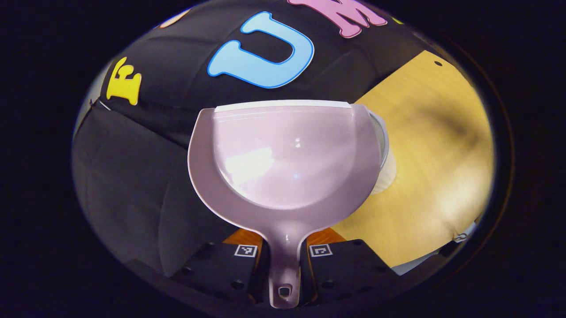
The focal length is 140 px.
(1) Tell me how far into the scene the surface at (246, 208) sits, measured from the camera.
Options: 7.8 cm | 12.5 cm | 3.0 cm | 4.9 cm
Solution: 12.5 cm
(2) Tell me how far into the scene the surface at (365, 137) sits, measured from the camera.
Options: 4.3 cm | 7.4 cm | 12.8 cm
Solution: 12.8 cm
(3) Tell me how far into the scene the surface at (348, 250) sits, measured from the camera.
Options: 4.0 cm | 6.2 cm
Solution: 6.2 cm
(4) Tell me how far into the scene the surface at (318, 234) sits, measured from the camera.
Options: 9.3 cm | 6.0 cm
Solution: 9.3 cm
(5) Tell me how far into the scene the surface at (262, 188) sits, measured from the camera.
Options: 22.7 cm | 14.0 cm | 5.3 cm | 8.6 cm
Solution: 14.0 cm
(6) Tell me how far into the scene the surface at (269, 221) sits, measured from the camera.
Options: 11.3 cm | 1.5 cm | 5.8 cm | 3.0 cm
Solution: 11.3 cm
